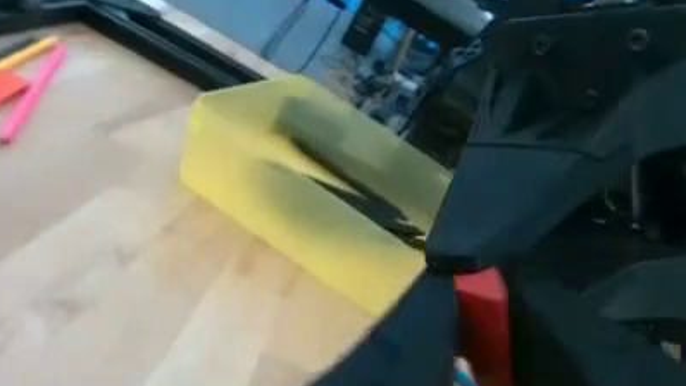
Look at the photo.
Distance of the spot at (95,54) from the lens? Tell me briefly. -> Roughly 54.0 cm.
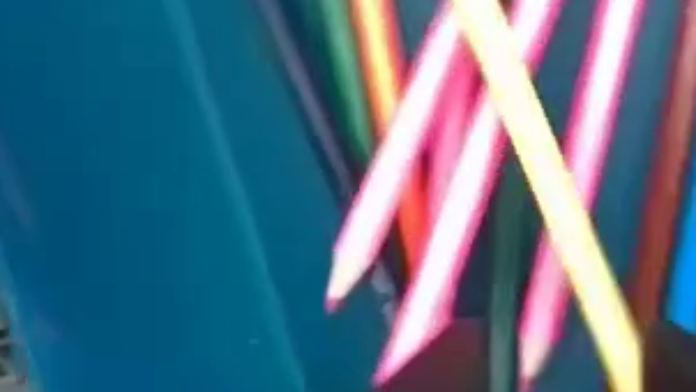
Distance of the spot at (542,321) from the lens? Tell me briefly. -> Roughly 15.6 cm.
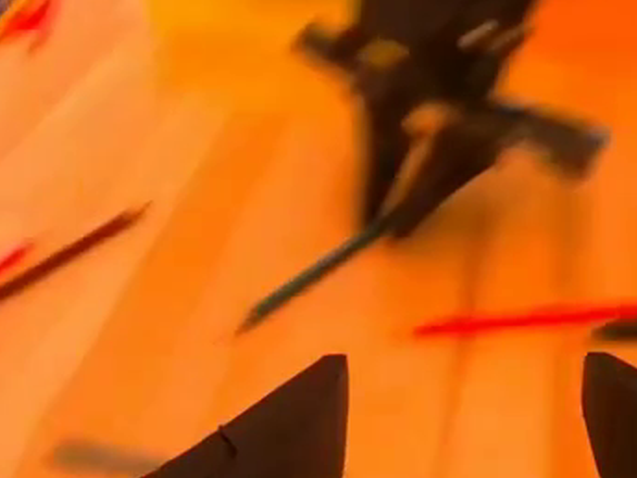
Distance of the spot at (608,223) from the lens? Tell me briefly. -> Roughly 32.8 cm.
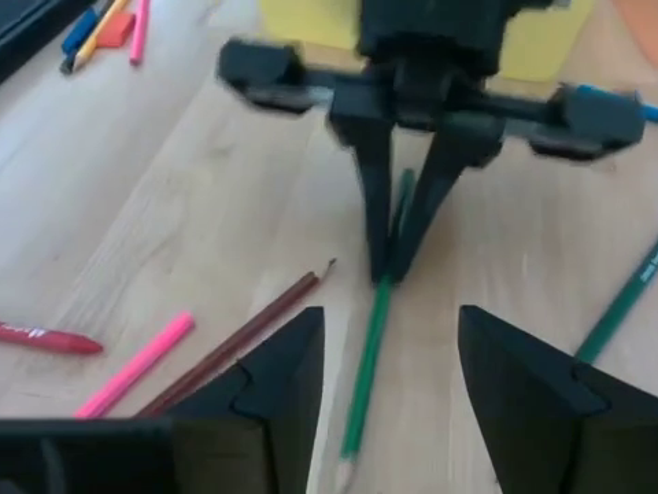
Distance of the spot at (655,203) from the lens? Tell me briefly. -> Roughly 23.2 cm.
